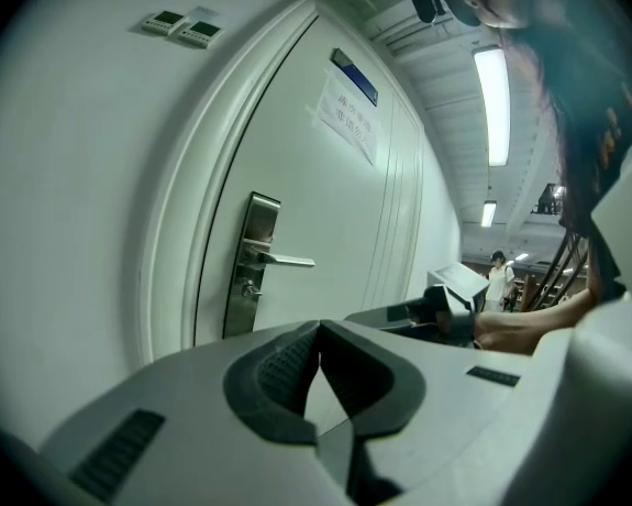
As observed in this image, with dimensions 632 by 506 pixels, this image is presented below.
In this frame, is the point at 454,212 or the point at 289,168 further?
the point at 454,212

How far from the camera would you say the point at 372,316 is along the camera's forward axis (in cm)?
17.4

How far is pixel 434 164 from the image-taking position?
3.895ft

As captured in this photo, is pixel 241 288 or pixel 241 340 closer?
pixel 241 340

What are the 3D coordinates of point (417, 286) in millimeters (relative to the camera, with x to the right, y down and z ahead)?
(770, 266, 1147)

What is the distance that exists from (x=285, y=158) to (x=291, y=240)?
7.78 inches

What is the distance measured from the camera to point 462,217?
2941 mm

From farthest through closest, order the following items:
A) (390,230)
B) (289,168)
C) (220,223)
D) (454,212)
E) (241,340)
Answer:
1. (454,212)
2. (390,230)
3. (289,168)
4. (220,223)
5. (241,340)

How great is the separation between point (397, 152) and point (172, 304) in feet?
3.247

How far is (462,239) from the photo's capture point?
330.0 centimetres

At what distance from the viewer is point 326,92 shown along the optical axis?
0.384 m

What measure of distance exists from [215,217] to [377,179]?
0.579m

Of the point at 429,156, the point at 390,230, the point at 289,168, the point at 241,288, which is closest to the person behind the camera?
the point at 241,288

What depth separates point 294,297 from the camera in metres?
0.434

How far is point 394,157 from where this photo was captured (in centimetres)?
66.5

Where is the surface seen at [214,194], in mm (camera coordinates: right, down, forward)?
(-194, -110, 277)

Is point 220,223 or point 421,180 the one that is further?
point 421,180

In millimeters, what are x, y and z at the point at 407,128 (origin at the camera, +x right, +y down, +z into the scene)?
(539, -728, 747)

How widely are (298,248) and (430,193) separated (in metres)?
1.280

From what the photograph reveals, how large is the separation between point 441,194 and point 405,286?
3.999ft

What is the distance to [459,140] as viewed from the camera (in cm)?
119.8

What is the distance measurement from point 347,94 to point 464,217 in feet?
13.291

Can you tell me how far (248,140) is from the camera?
11.56 inches
